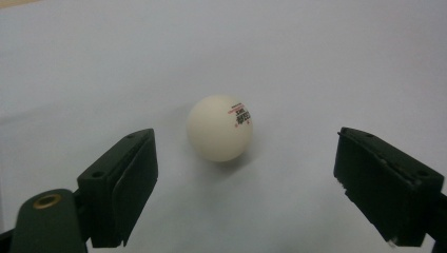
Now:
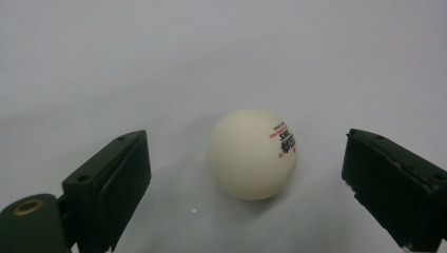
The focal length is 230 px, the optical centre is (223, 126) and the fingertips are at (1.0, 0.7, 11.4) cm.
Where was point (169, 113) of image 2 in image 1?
[158, 105]
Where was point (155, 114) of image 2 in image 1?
[148, 107]
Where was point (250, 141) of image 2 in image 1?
[214, 117]
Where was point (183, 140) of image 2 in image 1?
[170, 125]
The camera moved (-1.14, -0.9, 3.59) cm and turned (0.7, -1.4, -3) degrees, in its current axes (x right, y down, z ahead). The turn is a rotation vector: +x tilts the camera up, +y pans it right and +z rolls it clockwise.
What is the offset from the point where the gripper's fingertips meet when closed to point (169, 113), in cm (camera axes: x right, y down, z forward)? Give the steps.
Same point in image 1: (158, 105)
Lens distortion: small
With the camera's turn undone = (158, 105) rotated by (-0.7, 1.4, 3) degrees = (165, 105)
Parallax in y = 105 - 113 = -8 px, too small to triangulate
Depth by eye ≈ 13.3 cm
Right of the camera = (x - centre x) · depth / focal length = (169 - 223) · 13.3 / 230 = -3.1 cm
Down from the camera = (y - centre y) · depth / focal length = (113 - 126) · 13.3 / 230 = -0.8 cm
Offset = (right, down, depth) - fingertips = (-3.1, -0.8, 13.3) - (1.0, 0.7, 11.4) = (-4.1, -1.5, 1.9) cm
Between the fingers? no
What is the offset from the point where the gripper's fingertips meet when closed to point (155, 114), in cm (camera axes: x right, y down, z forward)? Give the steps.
Same point in image 1: (148, 107)
Lens distortion: small
With the camera's turn undone = (148, 107) rotated by (-0.7, 1.4, 3) degrees = (155, 106)
Parallax in y = 106 - 114 = -8 px, too small to triangulate
Depth by eye ≈ 13.2 cm
Right of the camera = (x - centre x) · depth / focal length = (155 - 223) · 13.2 / 230 = -3.9 cm
Down from the camera = (y - centre y) · depth / focal length = (114 - 126) · 13.2 / 230 = -0.7 cm
Offset = (right, down, depth) - fingertips = (-3.9, -0.7, 13.2) - (1.0, 0.7, 11.4) = (-4.9, -1.4, 1.8) cm
Between the fingers? no
